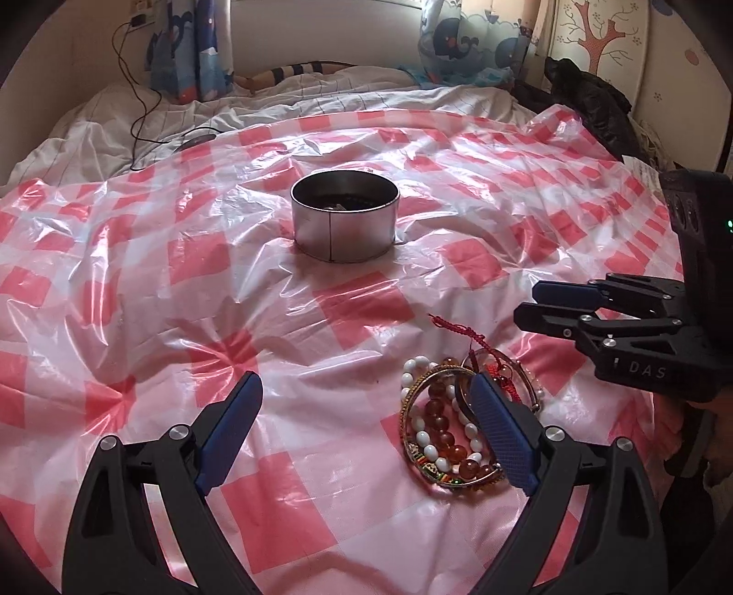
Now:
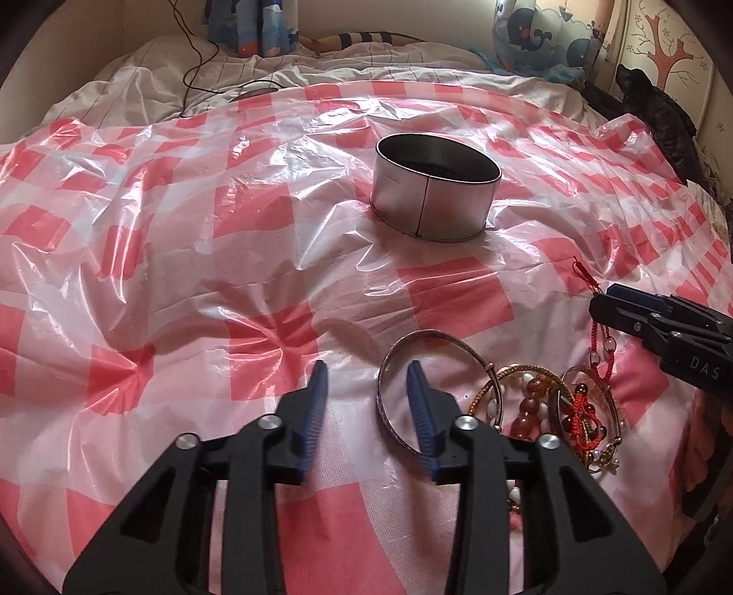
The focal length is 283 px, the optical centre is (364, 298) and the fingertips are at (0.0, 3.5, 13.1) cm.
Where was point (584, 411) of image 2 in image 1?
[497, 386]
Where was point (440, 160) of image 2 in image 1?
[352, 190]
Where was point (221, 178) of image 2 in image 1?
[172, 232]
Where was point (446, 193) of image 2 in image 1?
[350, 222]
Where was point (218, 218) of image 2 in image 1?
[172, 268]
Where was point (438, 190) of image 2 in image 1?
[342, 221]
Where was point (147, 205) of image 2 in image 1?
[113, 260]
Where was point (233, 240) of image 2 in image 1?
[186, 285]
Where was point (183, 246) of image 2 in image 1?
[148, 294]
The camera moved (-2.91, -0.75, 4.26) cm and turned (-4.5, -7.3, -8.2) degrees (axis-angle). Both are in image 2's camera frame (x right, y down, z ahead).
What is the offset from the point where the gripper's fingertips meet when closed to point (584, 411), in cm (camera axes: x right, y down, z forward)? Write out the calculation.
Same point in image 1: (497, 386)
Lens distortion: too large to triangulate
Depth by eye ~ 11.2 cm
Right of the camera ~ 12.2 cm
Down from the camera ~ 6.3 cm
Offset = (right, down, depth) - fingertips = (12.2, 6.3, 11.2) - (0.0, 3.5, 13.1) = (12.2, 2.8, -1.9) cm
Would the fingertips close on that exact spot? no
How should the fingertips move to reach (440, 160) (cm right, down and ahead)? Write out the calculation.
Same point in image 1: (352, 190)
Lens distortion: too large to triangulate
Depth by eye ~ 22.8 cm
Right of the camera ~ 6.9 cm
Down from the camera ~ -12.5 cm
Offset = (right, down, depth) - fingertips = (6.9, -12.5, 22.8) - (0.0, 3.5, 13.1) = (6.9, -16.0, 9.7) cm
Would the fingertips close on that exact spot? no
